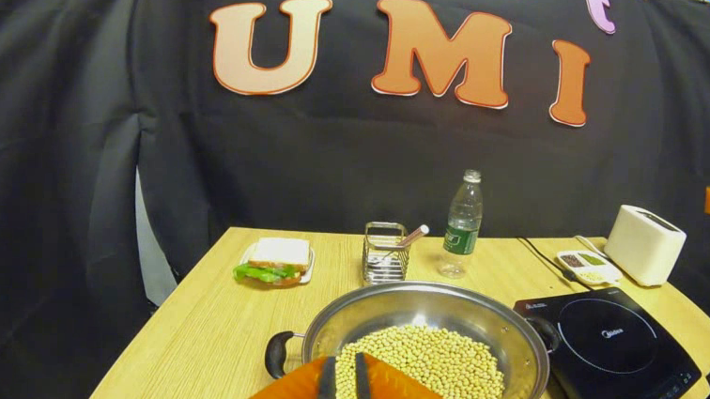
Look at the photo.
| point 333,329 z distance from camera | 0.33 metres |
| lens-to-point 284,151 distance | 0.77 metres |
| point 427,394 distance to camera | 0.09 metres |
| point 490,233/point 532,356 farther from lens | Point 490,233 |
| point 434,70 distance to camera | 0.67 metres |
